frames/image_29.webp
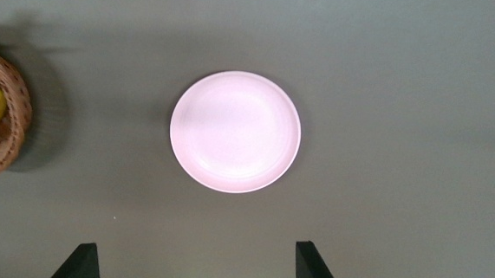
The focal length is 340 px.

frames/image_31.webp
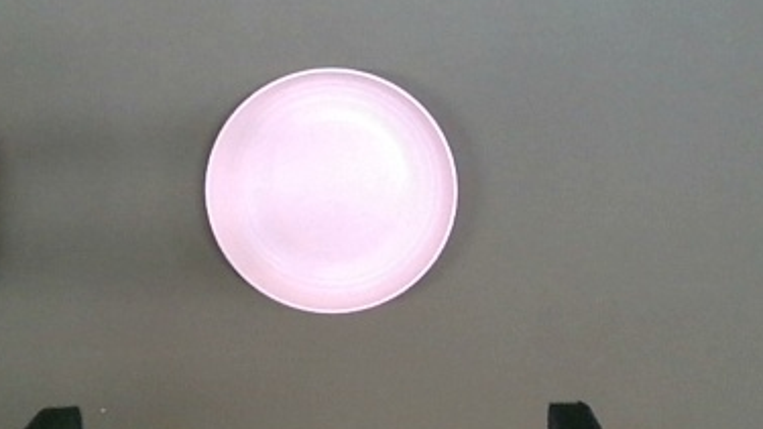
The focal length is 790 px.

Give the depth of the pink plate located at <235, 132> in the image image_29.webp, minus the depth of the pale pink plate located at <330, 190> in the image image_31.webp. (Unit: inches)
-4.3 inches

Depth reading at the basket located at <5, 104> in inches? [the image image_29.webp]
19.7 inches

